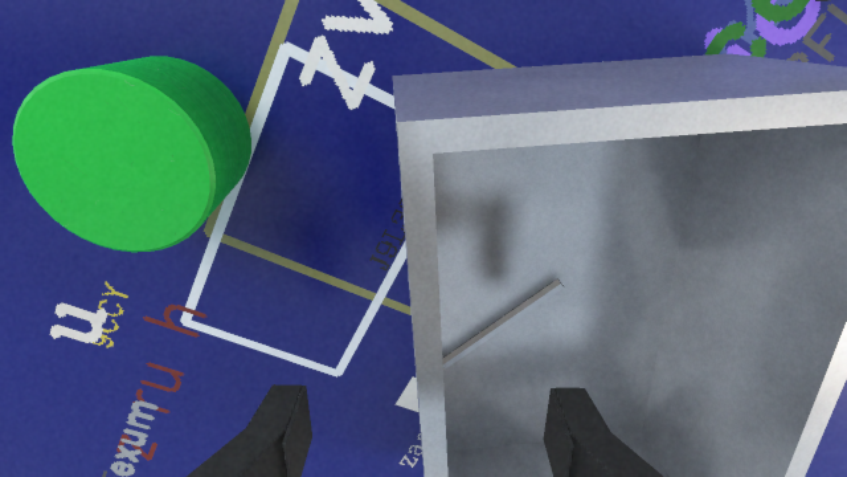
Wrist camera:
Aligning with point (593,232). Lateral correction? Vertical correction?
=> Right by 6 cm / up by 4 cm
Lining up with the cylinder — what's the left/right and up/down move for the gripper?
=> Left by 7 cm / up by 8 cm
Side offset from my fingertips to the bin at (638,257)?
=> Right by 8 cm
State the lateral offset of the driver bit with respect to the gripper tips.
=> Right by 3 cm
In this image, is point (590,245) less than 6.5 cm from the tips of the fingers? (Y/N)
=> N
